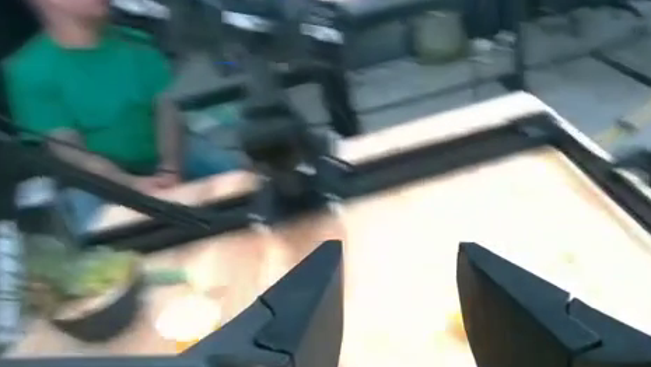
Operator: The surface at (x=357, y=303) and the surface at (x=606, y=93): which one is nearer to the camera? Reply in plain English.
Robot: From the camera's viewpoint, the closer of the surface at (x=357, y=303) and the surface at (x=606, y=93) is the surface at (x=357, y=303).
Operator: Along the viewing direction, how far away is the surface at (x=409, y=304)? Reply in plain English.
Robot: The surface at (x=409, y=304) is at a depth of 447 mm.
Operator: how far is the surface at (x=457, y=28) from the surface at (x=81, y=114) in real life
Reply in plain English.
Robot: Taking depth into account, the surface at (x=81, y=114) and the surface at (x=457, y=28) are 2992 mm apart.
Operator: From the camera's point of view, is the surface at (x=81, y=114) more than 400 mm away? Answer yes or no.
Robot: Yes
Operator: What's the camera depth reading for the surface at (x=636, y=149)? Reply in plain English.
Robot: The camera sees the surface at (x=636, y=149) at a depth of 491 mm.
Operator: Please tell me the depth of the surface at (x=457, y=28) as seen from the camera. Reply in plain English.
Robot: The surface at (x=457, y=28) is at a depth of 3404 mm.
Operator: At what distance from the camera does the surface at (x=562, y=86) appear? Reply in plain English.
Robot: From the viewpoint of this photo, the surface at (x=562, y=86) is 2738 mm away.
